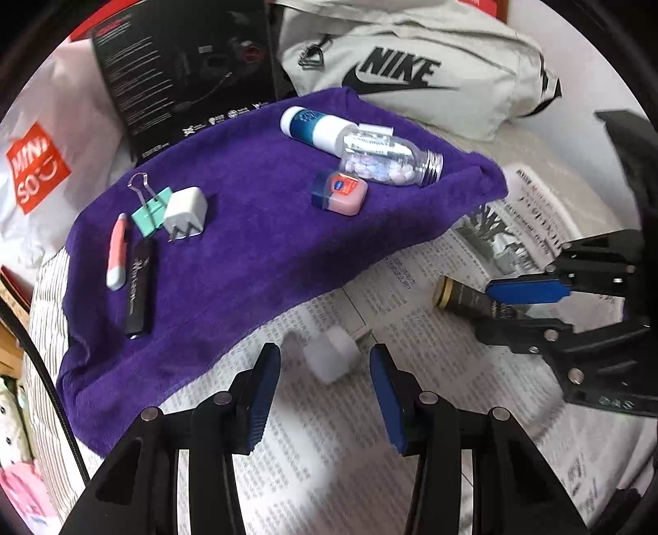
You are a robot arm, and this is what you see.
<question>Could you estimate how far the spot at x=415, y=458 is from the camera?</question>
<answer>10.1 cm</answer>
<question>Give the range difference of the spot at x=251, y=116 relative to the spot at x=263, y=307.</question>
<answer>9.4 cm</answer>
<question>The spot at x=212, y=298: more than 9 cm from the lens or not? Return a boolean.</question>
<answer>true</answer>
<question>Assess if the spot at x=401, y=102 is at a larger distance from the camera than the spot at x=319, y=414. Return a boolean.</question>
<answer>true</answer>
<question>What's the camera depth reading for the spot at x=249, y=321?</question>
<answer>12.2 cm</answer>
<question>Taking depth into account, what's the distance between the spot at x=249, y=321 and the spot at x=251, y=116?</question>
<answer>22.2 cm</answer>
